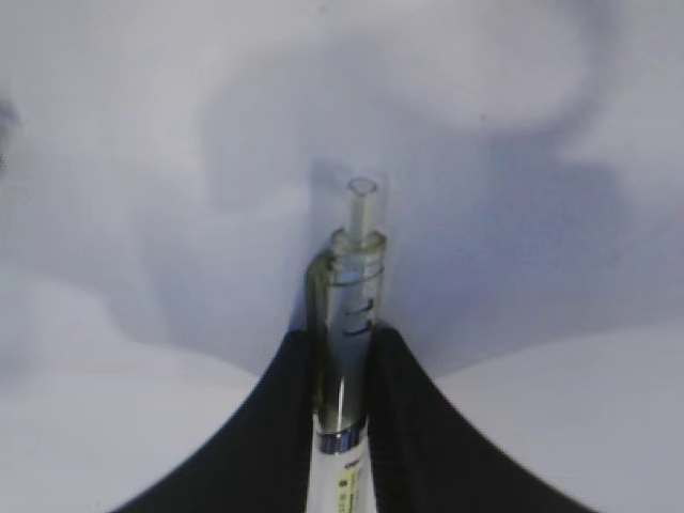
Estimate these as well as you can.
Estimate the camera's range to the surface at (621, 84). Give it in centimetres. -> The surface at (621, 84) sits about 8.9 cm away.
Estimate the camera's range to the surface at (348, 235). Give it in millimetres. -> It's roughly 98 mm from the lens.
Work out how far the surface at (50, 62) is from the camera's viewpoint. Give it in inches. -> Its depth is about 3.6 in.
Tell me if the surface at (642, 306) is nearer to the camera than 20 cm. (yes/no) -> Yes.
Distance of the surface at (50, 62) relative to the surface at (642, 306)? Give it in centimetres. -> approx 12.2 cm
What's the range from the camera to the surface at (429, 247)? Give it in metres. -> Maybe 0.105 m.
